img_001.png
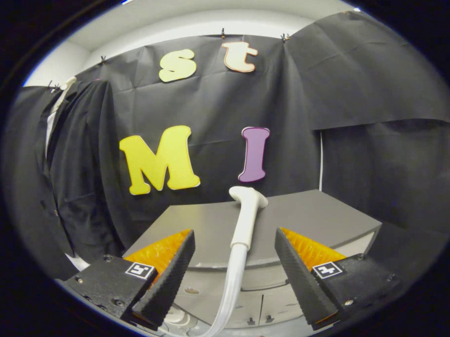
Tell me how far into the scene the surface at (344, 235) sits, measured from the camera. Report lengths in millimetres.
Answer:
204
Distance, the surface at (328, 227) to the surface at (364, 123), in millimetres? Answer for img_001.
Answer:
461
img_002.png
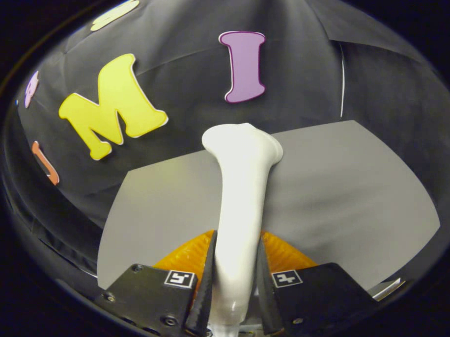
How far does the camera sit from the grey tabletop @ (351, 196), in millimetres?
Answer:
142
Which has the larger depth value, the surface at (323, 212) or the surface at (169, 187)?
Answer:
surface at (169, 187)
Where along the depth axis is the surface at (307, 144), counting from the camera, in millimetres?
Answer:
242
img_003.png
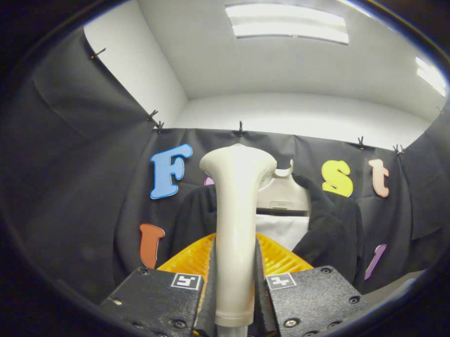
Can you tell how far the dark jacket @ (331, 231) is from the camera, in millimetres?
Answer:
199
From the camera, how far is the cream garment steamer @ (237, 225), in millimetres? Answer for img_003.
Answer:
116
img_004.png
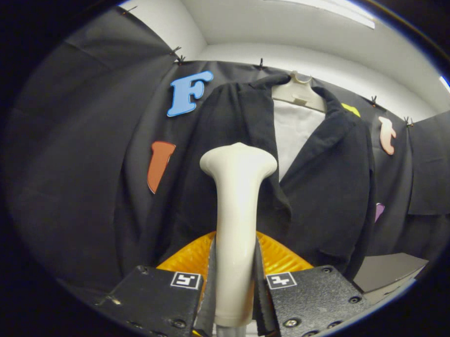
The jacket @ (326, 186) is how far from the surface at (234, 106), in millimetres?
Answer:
224
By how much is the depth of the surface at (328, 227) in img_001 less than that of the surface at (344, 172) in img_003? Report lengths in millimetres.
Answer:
417
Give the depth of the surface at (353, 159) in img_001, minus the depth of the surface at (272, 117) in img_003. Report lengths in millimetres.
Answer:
-968
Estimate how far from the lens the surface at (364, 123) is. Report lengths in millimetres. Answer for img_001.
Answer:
381
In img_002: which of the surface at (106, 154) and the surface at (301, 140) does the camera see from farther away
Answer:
surface at (106, 154)
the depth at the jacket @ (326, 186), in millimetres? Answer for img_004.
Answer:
218
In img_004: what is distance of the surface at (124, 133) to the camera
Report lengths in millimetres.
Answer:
589
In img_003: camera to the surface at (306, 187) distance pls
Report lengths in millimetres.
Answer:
287
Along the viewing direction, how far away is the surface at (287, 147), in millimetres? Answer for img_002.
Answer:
248
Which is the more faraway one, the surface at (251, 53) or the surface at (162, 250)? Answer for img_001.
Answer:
surface at (251, 53)
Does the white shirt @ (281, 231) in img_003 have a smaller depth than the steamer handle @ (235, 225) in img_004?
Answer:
Nope
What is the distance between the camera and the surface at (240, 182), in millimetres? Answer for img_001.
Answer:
794
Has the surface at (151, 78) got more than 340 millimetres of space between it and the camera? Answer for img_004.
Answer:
Yep
